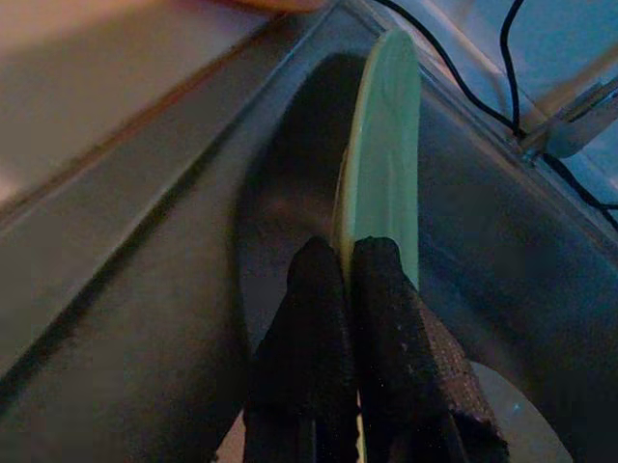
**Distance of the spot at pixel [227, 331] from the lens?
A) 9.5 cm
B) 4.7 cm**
A

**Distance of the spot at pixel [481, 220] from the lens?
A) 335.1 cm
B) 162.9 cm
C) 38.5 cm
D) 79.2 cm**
C

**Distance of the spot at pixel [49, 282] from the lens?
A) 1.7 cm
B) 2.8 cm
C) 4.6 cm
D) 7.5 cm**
D

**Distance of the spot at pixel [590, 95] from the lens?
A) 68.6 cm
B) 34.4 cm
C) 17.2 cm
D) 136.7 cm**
B

